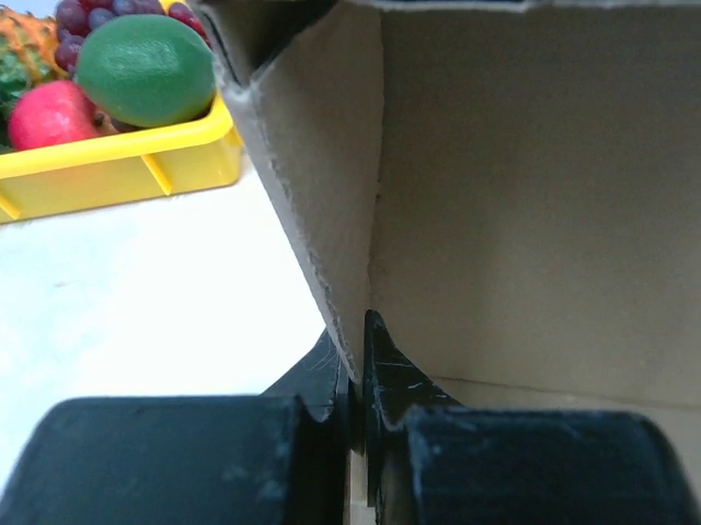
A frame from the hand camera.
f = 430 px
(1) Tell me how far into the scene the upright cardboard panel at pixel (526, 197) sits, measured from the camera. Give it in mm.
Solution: 141
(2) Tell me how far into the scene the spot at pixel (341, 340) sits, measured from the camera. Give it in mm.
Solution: 92
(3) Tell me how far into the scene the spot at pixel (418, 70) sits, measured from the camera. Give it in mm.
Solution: 121
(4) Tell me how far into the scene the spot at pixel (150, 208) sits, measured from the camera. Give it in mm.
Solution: 327
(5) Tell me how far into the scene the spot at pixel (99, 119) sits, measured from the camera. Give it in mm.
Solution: 308
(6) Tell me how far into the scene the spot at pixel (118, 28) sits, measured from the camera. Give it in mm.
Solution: 250
